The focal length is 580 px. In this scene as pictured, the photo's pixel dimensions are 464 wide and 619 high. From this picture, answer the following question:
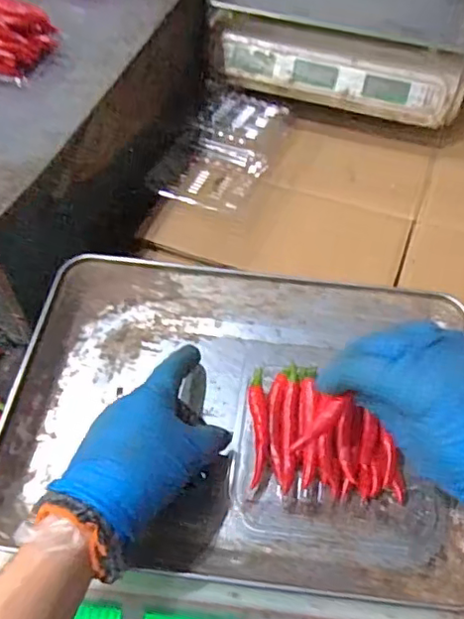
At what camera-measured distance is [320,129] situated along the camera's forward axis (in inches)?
29.89

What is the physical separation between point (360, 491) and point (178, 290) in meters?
0.22

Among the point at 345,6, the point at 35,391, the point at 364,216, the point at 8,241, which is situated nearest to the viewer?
the point at 35,391

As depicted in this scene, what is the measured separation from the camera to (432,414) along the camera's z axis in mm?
295

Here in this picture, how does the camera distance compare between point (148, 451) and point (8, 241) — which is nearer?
point (148, 451)

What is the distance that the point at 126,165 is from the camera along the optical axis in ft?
2.14

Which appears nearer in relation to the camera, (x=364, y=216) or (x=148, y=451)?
(x=148, y=451)

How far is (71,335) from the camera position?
46.3 centimetres

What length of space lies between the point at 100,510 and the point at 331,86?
62.4 centimetres

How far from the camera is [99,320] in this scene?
47.0cm

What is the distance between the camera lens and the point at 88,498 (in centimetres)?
29.2

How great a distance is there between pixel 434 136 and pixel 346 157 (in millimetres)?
127

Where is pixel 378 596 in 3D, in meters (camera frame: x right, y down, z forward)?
(0.091, 0.178, 0.347)

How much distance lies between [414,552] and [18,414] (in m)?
0.28

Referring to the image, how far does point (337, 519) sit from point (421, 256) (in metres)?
0.36

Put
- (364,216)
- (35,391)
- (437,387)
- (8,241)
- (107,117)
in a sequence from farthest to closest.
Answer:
(364,216), (107,117), (8,241), (35,391), (437,387)

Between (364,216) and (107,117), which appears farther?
(364,216)

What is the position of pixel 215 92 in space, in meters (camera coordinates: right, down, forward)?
(-0.022, -0.293, 0.821)

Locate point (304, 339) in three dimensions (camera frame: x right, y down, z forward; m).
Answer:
(0.058, 0.025, 0.463)

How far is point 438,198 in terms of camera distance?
69.9 centimetres

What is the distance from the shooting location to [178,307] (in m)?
0.48

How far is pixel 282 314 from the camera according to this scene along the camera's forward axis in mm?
473

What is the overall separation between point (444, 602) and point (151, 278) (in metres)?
0.32
